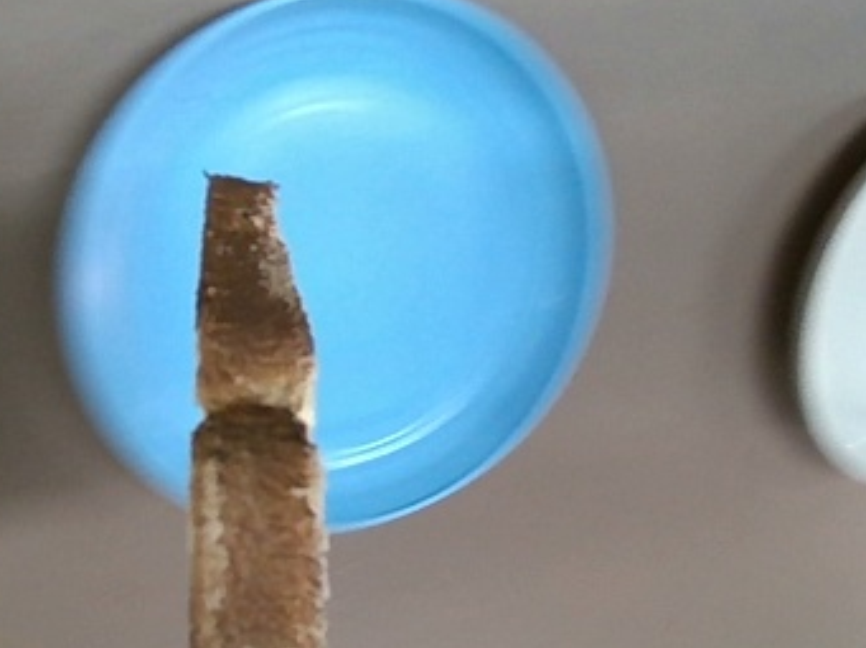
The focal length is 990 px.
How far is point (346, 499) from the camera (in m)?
0.38
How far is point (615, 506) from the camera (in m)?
0.46
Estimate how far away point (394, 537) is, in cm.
42.5
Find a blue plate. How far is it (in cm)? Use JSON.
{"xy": [433, 156], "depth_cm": 36.0}
